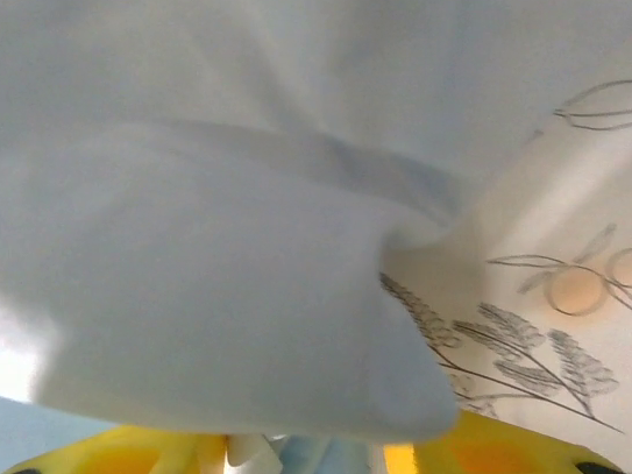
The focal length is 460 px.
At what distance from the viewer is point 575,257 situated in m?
0.091

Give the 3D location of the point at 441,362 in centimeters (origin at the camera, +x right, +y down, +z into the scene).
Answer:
(2.7, 2.7, 9.9)

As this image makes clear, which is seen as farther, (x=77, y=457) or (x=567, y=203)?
(x=567, y=203)

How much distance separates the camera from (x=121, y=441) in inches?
2.77

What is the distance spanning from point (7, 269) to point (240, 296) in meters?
0.043

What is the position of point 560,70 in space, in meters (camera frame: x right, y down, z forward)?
(0.044, -0.030, 0.084)

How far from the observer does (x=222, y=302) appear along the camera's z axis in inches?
3.07

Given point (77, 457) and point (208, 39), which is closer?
point (77, 457)

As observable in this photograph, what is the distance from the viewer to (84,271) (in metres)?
0.079

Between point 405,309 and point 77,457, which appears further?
point 405,309

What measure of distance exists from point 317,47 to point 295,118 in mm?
13

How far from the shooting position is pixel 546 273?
93 mm

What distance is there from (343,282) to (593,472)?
0.046m

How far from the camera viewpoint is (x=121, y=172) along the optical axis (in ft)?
0.287

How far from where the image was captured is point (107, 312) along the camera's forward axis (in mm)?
77

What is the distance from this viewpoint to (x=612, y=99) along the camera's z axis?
84 mm

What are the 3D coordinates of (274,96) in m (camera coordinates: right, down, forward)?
(-0.008, -0.027, 0.088)

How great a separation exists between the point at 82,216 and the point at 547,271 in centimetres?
9.2

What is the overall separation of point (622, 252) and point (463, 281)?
0.030m

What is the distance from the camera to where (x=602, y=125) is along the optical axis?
0.085 metres
